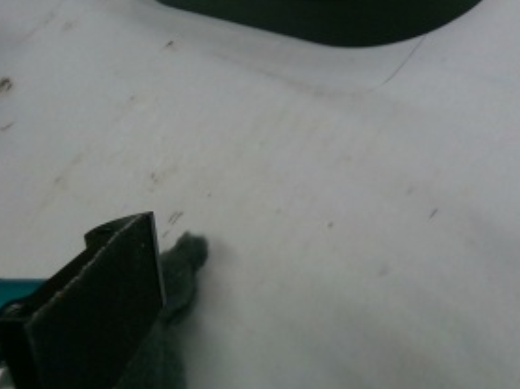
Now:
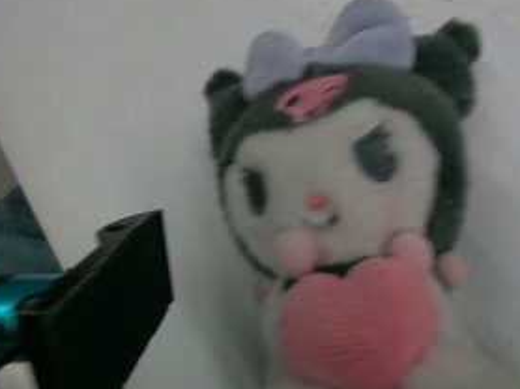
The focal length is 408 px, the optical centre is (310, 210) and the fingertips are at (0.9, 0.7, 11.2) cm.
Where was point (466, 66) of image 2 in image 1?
[191, 275]
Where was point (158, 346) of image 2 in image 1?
out of view
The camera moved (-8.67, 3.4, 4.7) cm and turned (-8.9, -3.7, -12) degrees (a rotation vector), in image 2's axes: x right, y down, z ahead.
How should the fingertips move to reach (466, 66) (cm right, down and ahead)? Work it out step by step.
Match in image 1: (191, 275)
Lens distortion: small
Corrected for the turn = (191, 275) rotated by (8.9, 3.7, 12) degrees = (216, 188)
Parallax in x = 216 - 466 = -250 px
Pixels from centre = 216 - 310 = -94 px
Depth = (focal length * move right - pixels from centre * move ahead) / parallax = (408 * (-8.67) - (-94) * 4.7) / (-250) = (-3537.36 - (-441.8)) / (-250) = -3095.56 / (-250) = 12.4 cm
Right of the camera = (x - centre x) * depth / focal length = (466 - 310) * 12.4 / 408 = 4.7 cm
Down from the camera = (y - centre y) * depth / focal length = (66 - 210) * 12.4 / 408 = -4.4 cm
From the fingertips = (right, down, depth) - fingertips = (4.7, -4.4, 12.4) - (0.9, 0.7, 11.2) = (3.8, -5.1, 1.2) cm
Between the fingers? no
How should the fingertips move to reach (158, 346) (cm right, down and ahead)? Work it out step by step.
Match in image 1: out of view, so can't triangulate
Depth ≈ 13.4 cm
Right of the camera = (x - centre x) * depth / focal length = (158 - 310) * 13.4 / 408 = -5.0 cm
Down from the camera = (y - centre y) * depth / focal length = (346 - 210) * 13.4 / 408 = 4.5 cm
From the fingertips = (right, down, depth) - fingertips = (-5.0, 4.5, 13.4) - (0.9, 0.7, 11.2) = (-5.9, 3.8, 2.2) cm
Between the fingers? no
